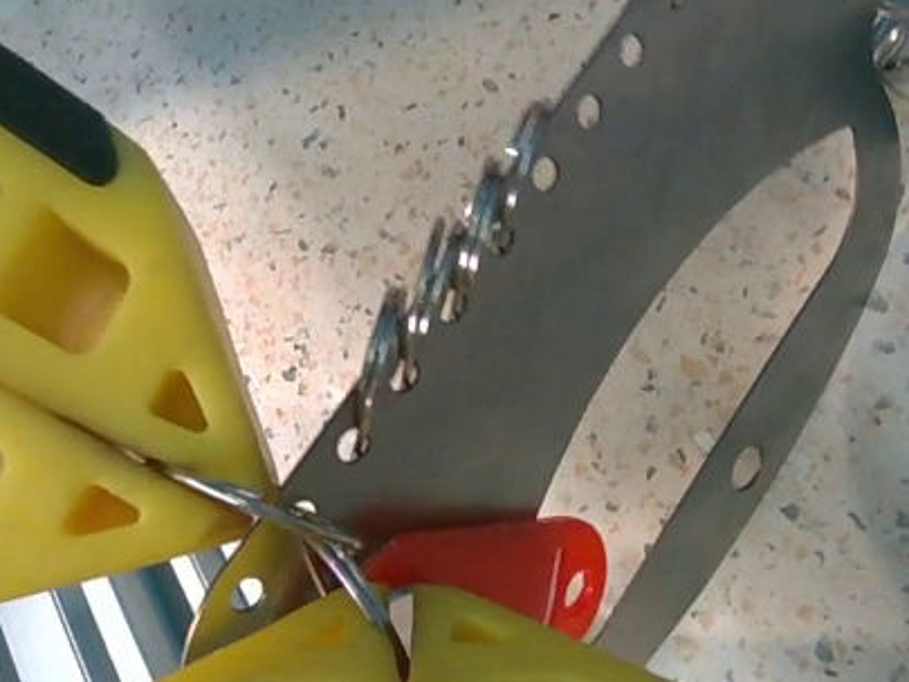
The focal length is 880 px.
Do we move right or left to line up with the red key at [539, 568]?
right
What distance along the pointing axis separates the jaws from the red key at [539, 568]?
approximately 2.4 cm
